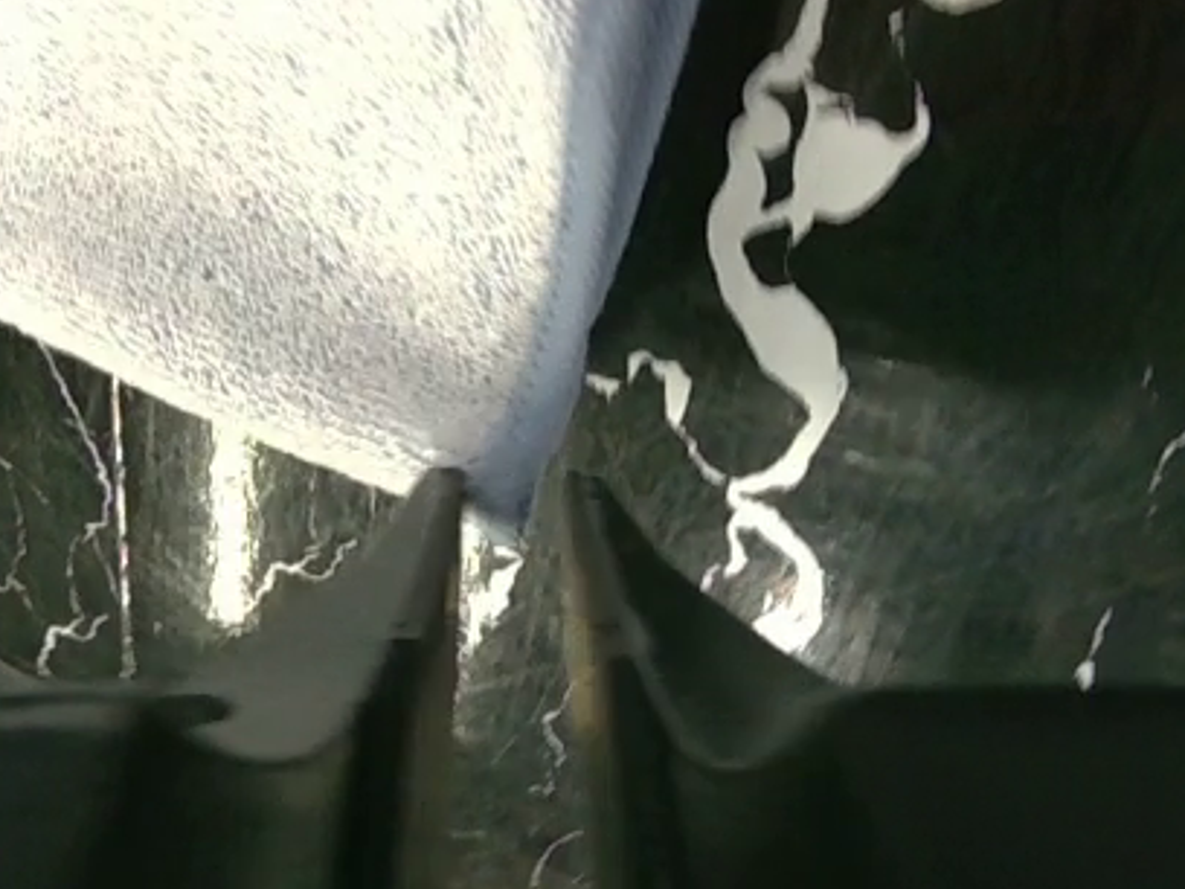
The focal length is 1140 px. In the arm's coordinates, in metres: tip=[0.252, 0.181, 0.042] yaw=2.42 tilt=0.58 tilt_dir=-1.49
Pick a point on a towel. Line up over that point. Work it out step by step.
Towel: at (207, 4)
Spot straight below the gripper: (546, 457)
Offset right in the image ≈ -0.052 m
Offset up in the image ≈ 0.056 m
Image right, in the arm's axes = (cos(yaw), sin(yaw)) = (cos(2.42), sin(2.42)) = (-0.751, 0.661)
Image up, in the arm's axes = (-sin(yaw), cos(yaw)) = (-0.661, -0.751)
Move = offset right × image right + offset up × image up = -0.052 × (-0.751, 0.661) + 0.056 × (-0.661, -0.751) = (0.002, -0.076) m
Goal = tip + move = (0.252, 0.181) + (0.002, -0.076) = (0.254, 0.105) m
Distance to move = √(0.002² + (-0.076)²) = 0.076 m
Already lined up (within 0.02 m)? 0.076 ≥ 0.02, so no
